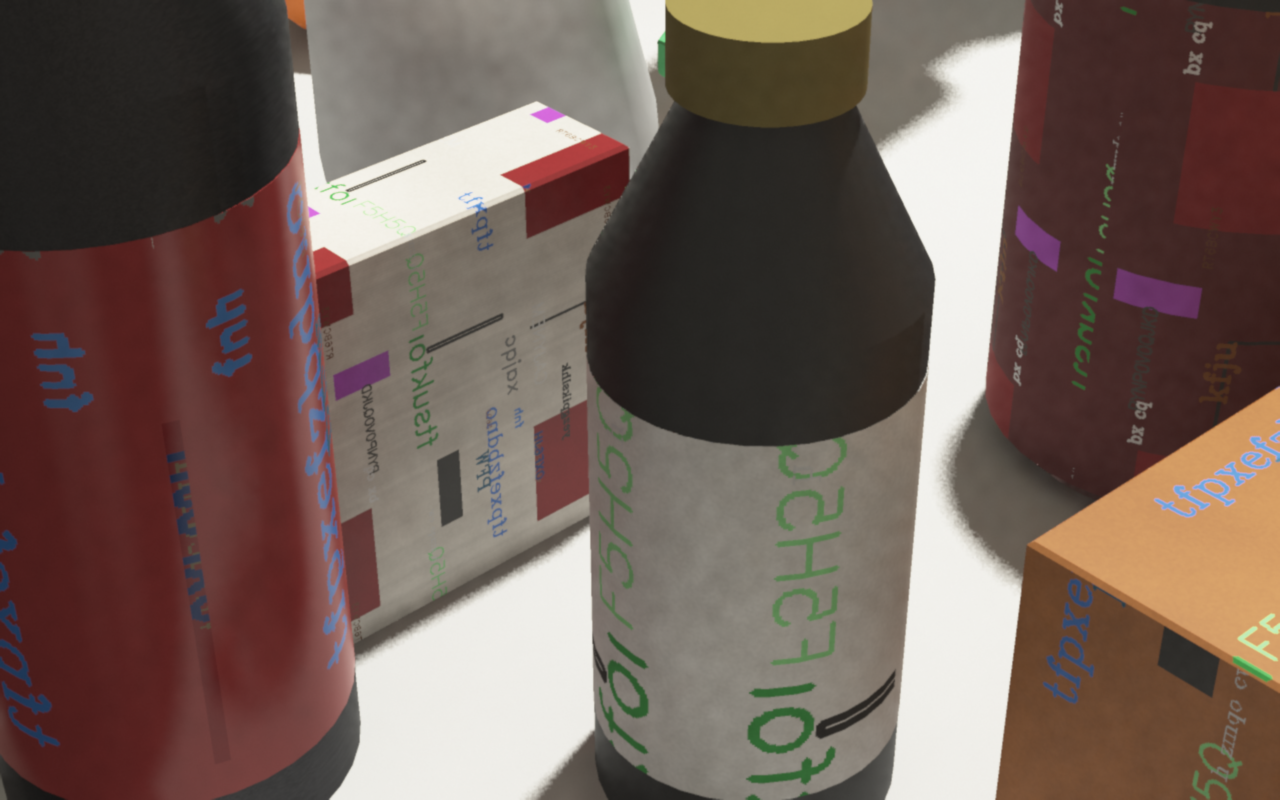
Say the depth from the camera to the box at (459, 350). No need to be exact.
396 millimetres
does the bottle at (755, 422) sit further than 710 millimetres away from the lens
no
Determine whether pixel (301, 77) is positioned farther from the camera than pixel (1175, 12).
yes
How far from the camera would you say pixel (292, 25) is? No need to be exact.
662 millimetres
